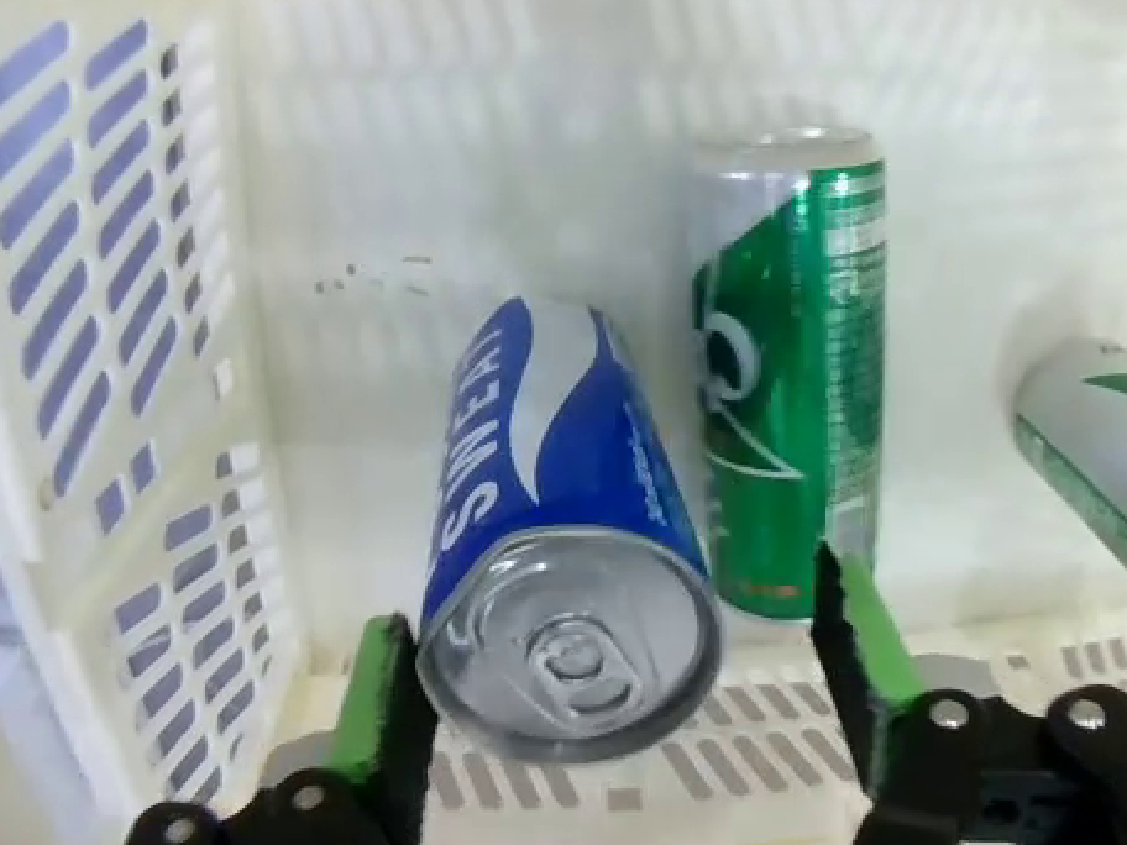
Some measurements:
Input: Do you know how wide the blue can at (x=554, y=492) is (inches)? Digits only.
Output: 1.8
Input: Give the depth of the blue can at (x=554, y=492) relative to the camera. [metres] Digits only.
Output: 0.148
